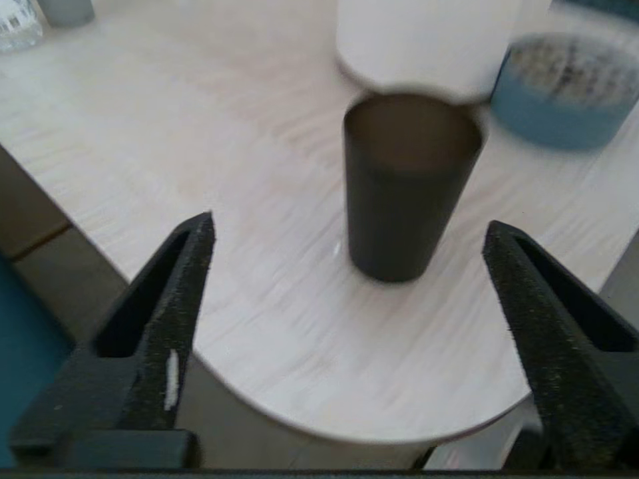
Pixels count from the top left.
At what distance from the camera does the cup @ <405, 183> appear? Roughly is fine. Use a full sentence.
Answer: From where the picture was taken, the cup @ <405, 183> is about 22cm away.
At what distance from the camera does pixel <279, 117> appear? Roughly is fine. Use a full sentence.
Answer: From where the picture was taken, pixel <279, 117> is about 44cm away.
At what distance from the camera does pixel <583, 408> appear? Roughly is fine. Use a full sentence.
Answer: From where the picture was taken, pixel <583, 408> is about 8cm away.
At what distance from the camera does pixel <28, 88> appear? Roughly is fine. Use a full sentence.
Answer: From where the picture was taken, pixel <28, 88> is about 49cm away.
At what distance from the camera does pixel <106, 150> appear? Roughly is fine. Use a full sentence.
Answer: From where the picture was taken, pixel <106, 150> is about 41cm away.
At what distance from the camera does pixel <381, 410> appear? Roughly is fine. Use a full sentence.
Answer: From where the picture was taken, pixel <381, 410> is about 25cm away.
